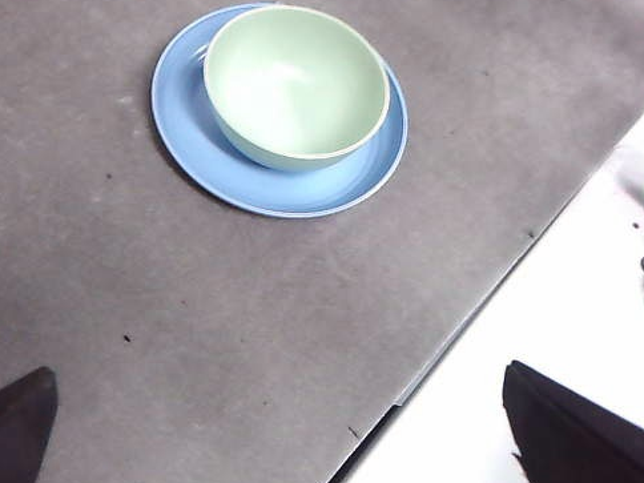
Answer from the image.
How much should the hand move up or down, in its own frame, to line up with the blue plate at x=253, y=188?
down: 2.0 inches
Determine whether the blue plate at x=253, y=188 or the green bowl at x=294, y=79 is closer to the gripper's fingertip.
the blue plate
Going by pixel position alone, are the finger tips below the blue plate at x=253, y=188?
yes
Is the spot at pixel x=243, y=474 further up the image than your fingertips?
no
